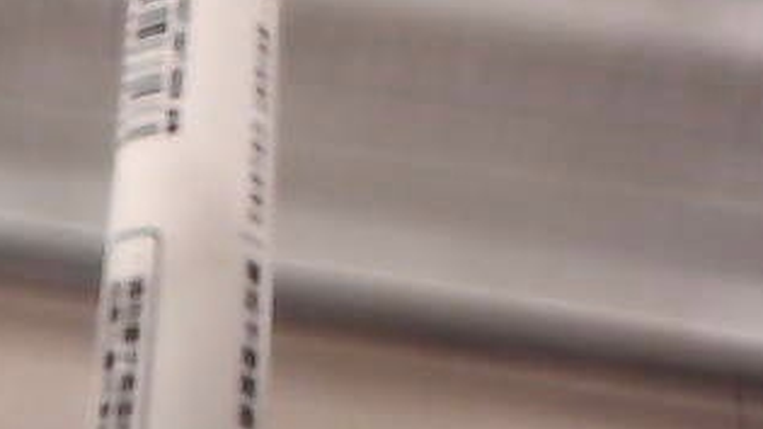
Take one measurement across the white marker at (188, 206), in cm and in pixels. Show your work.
Real size ≈ 1.4 cm
Edges: (110, 202), (272, 212)
Size in pixels = √((272 − 110)² + (212 − 202)²) = 162 px
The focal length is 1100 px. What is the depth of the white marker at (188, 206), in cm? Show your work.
Distance = focal length × real size ÷ size in pixels = 1100 × 1.4 ÷ 162 = 9.5 cm
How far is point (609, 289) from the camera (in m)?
0.17
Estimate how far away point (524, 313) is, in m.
0.17
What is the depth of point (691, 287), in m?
0.17
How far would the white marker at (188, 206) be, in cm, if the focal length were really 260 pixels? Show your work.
Distance = focal length × real size ÷ size in pixels = 260 × 1.4 ÷ 162 = 2.2 cm
